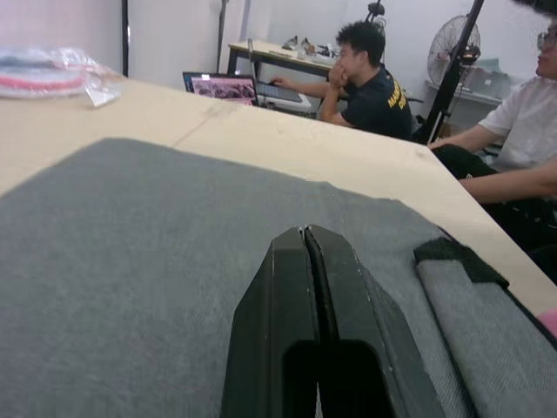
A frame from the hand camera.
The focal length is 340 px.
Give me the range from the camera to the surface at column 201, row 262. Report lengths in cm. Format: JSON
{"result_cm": 16}
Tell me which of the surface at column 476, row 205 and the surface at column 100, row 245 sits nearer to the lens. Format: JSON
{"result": "surface at column 100, row 245"}
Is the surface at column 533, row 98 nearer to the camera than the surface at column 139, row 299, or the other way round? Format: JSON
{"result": "surface at column 139, row 299"}
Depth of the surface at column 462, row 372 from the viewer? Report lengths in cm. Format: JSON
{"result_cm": 13}
